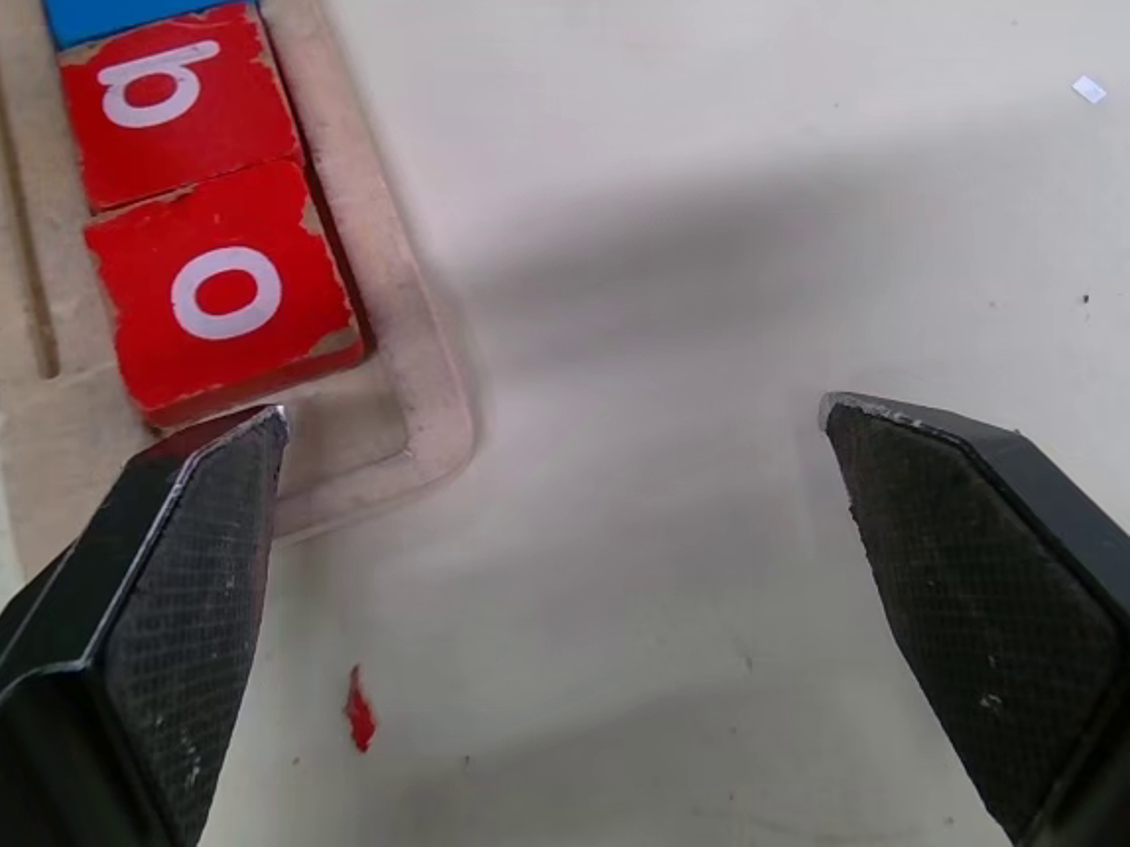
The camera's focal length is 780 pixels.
Q: Is the red block at (174, 99)'s width under 6.4 cm? Answer yes or no.
A: yes
Q: what is distance of the wooden tray to the camera
Use cm.
A: 10.9
Q: What is the true 3D distance from the wooden tray at (384, 428) to the red block at (174, 99)? Use cm.
A: 5.8
